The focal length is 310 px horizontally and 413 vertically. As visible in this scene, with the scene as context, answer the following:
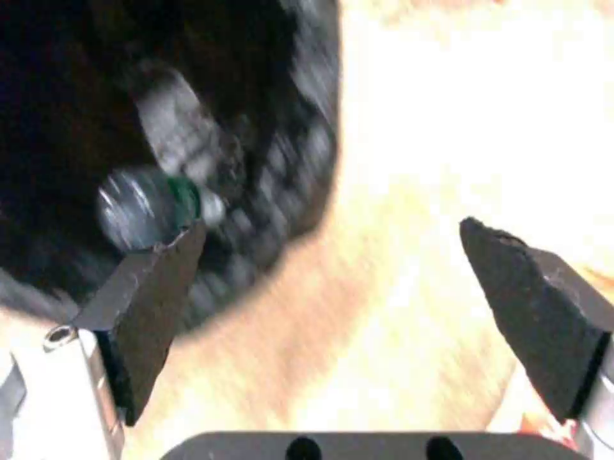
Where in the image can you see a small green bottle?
(150, 204)

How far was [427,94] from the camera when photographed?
0.59 meters

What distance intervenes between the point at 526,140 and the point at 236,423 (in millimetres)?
556

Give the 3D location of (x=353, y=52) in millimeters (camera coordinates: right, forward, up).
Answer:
(97, 673, 293)

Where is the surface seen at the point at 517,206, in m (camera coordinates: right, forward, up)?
(0.314, 0.467, 0.030)

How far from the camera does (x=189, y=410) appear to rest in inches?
15.27

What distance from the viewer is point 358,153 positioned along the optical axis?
0.55 metres

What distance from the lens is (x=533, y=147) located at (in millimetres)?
513

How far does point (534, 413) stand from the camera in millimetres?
329

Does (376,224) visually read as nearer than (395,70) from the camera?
Yes

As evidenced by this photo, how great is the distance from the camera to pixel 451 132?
1.789 feet

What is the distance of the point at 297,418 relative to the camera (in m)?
0.37

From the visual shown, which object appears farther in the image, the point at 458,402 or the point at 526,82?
the point at 526,82

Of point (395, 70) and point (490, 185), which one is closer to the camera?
point (490, 185)

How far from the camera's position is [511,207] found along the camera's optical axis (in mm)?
468

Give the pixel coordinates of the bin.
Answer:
[256,96]

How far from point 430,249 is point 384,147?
16.5 cm

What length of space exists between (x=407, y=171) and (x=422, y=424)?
11.49 inches

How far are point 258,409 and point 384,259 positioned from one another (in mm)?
229
